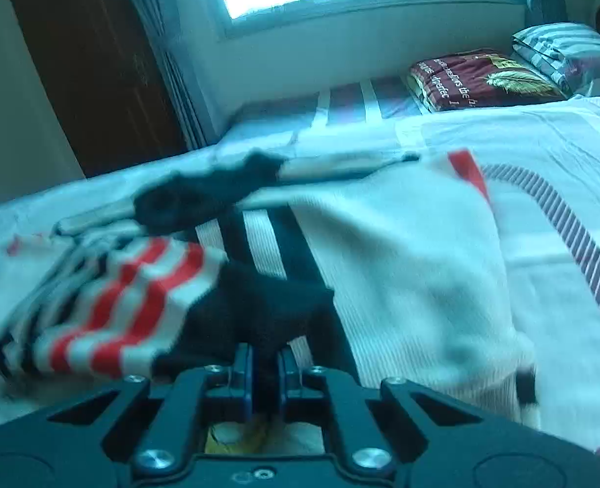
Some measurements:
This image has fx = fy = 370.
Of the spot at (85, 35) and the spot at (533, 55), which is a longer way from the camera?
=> the spot at (85, 35)
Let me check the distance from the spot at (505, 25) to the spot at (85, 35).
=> approximately 2.18m
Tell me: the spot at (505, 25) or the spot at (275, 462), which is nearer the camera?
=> the spot at (275, 462)
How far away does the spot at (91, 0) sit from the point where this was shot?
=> approximately 1.39m
